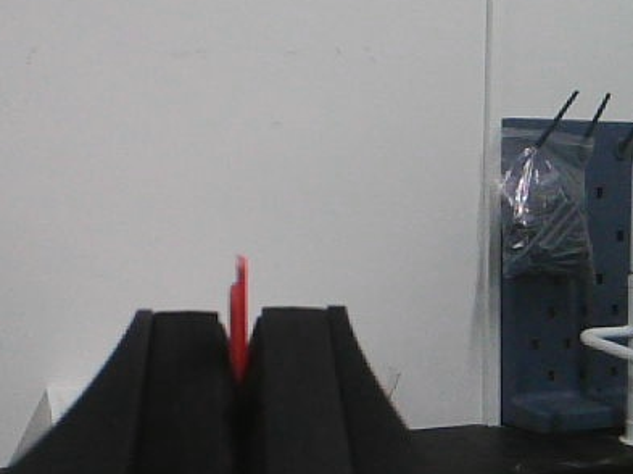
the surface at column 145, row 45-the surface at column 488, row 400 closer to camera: The surface at column 145, row 45
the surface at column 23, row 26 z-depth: 3.7 feet
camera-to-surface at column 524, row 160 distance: 4.6 feet
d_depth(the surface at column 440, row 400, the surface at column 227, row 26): 0.7 feet
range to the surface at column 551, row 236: 4.5 feet
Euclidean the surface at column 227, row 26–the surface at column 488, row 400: 2.6 feet
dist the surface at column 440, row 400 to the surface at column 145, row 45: 2.6 feet
